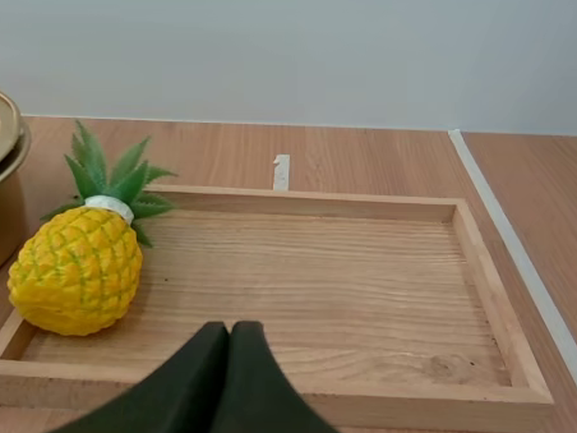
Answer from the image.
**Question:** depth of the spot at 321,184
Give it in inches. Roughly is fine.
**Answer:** 16 in

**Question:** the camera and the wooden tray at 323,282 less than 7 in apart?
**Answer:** No

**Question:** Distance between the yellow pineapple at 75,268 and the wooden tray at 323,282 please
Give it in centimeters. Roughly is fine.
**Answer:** 14 cm

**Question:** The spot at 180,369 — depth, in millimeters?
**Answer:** 88 mm

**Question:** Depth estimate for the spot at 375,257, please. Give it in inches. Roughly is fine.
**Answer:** 12 in

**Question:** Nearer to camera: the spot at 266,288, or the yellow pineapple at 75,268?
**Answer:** The yellow pineapple at 75,268

